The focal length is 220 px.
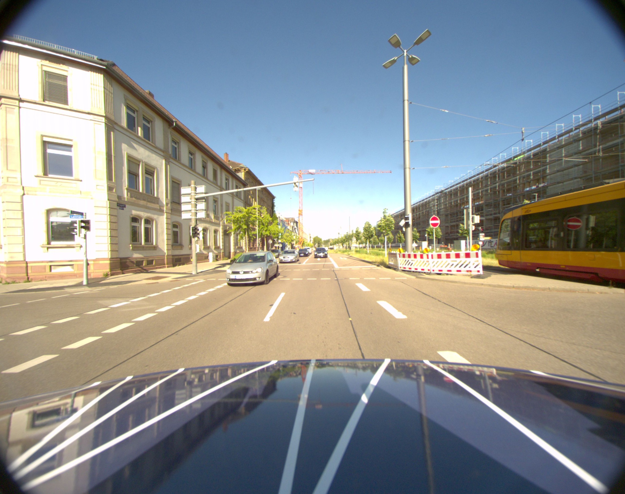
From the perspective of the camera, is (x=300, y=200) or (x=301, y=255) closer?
(x=301, y=255)

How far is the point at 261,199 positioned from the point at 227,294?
4034cm

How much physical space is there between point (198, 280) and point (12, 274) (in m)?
8.71

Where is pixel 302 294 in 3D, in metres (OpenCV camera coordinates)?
(-0.41, 1.63, 7.98)

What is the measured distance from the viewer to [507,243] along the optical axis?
35.0 ft

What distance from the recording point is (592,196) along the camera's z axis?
7.21 m

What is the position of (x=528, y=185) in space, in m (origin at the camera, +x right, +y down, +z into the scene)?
(52.14, -15.52, 53.20)

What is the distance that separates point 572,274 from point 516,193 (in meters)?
52.7

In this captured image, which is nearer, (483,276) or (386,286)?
(386,286)

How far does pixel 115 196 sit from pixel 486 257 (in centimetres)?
2224

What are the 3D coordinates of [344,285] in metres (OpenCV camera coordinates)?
(1.34, 1.55, 9.50)

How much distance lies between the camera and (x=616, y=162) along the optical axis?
32013 mm

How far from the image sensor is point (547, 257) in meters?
8.65

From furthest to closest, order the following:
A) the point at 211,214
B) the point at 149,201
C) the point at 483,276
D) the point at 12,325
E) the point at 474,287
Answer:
the point at 211,214 → the point at 149,201 → the point at 483,276 → the point at 474,287 → the point at 12,325

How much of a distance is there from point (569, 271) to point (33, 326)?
638 inches

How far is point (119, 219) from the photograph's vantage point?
44.4 feet

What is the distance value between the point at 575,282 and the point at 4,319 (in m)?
18.1

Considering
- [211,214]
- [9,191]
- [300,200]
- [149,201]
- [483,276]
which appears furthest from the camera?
[300,200]

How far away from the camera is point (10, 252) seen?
36.0 feet

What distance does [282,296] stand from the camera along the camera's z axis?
7.79 m

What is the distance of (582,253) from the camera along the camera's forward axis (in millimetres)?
7509

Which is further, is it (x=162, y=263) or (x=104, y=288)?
(x=162, y=263)

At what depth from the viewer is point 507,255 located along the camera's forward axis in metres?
10.7
